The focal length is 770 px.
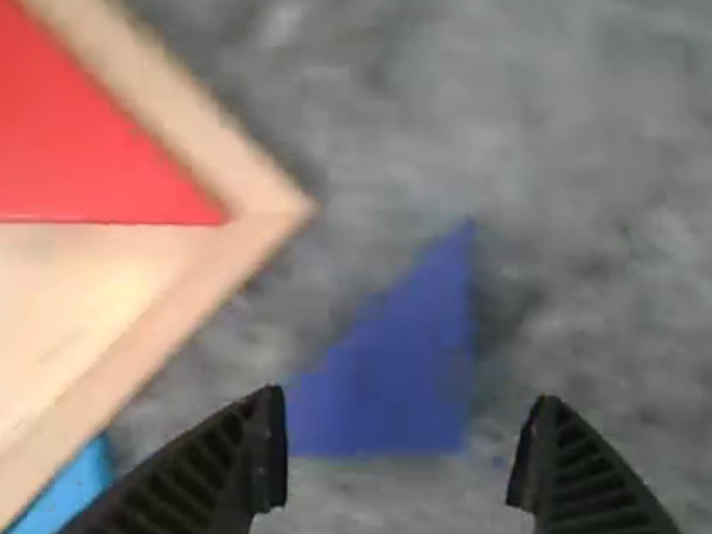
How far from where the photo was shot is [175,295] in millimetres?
155

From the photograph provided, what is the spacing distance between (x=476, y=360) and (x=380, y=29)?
72 millimetres

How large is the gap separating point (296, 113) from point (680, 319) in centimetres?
9.4

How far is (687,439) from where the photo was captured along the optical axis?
0.172 meters

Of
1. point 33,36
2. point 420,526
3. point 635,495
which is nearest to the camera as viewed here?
point 635,495

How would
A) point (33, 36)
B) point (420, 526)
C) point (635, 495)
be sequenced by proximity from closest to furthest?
point (635, 495)
point (33, 36)
point (420, 526)

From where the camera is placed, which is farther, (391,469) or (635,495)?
(391,469)

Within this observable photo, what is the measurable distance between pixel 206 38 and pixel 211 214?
3.5 cm

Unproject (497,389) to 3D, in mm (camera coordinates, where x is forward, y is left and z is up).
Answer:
(167, -31, -27)

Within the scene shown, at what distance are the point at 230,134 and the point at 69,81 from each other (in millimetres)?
31

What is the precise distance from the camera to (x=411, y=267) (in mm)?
162

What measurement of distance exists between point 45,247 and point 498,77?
9.8cm

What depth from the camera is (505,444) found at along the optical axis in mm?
168

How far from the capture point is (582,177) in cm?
16.5

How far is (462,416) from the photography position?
15.8 cm

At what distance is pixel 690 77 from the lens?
165 millimetres

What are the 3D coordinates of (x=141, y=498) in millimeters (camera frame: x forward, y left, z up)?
(98, 27, -30)

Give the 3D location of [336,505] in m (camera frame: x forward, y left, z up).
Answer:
(0.164, 0.004, -0.051)

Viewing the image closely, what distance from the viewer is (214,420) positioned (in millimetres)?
114

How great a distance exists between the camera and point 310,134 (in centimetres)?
15.8

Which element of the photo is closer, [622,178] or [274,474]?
[274,474]

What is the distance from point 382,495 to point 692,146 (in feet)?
0.327
